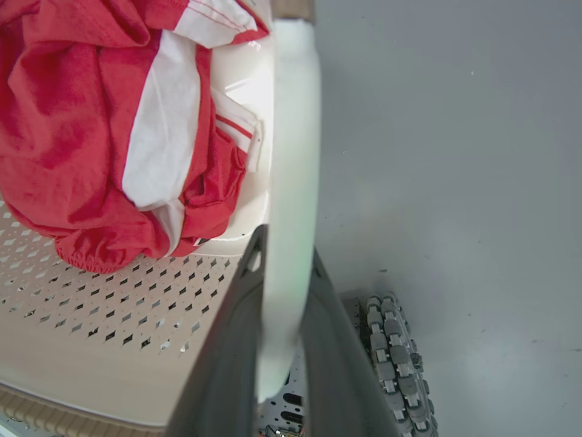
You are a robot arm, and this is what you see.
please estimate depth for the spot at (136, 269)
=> The camera is 21.2 cm from the spot at (136, 269).
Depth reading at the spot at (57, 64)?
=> I'd say 16.4 cm.
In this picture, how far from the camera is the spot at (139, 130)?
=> The camera is 17.5 cm from the spot at (139, 130).
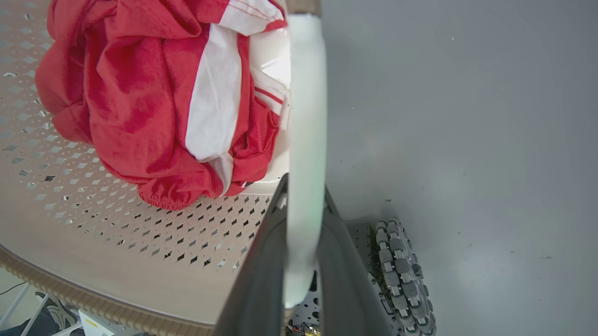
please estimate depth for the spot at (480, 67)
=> The camera is 18.8 cm from the spot at (480, 67).
